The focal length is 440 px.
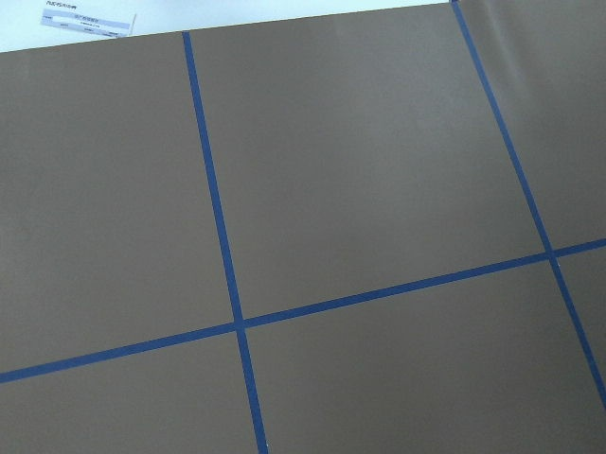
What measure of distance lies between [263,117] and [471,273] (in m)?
0.332

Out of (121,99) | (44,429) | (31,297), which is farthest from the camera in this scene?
(121,99)

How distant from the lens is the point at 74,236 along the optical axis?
1.679ft

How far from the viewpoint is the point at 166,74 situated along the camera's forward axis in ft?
1.908

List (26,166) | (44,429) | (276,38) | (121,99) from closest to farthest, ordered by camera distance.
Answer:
(44,429) → (26,166) → (121,99) → (276,38)

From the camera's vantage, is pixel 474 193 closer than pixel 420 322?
No

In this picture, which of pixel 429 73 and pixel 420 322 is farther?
pixel 429 73

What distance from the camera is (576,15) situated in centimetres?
68.3

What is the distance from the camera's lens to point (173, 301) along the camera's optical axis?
1.652 feet

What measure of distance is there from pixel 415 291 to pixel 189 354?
274 millimetres

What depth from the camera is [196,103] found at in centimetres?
57.5

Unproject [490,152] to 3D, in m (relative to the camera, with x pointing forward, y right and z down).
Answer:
(0.599, 0.255, -0.104)

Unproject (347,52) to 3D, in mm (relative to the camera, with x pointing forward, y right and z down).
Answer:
(620, 64, -249)

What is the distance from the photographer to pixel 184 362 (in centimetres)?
48.6

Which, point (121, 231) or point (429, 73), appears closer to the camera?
point (121, 231)

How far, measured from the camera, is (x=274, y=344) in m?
0.501

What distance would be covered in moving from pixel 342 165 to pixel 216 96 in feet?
0.625

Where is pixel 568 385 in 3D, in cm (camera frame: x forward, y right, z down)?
(52.1, 31.6, 18.7)

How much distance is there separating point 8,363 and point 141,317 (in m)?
0.144

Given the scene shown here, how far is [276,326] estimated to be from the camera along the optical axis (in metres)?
0.507

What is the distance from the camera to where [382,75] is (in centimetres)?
61.6

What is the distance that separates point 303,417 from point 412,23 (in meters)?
0.560

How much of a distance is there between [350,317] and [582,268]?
1.026 ft
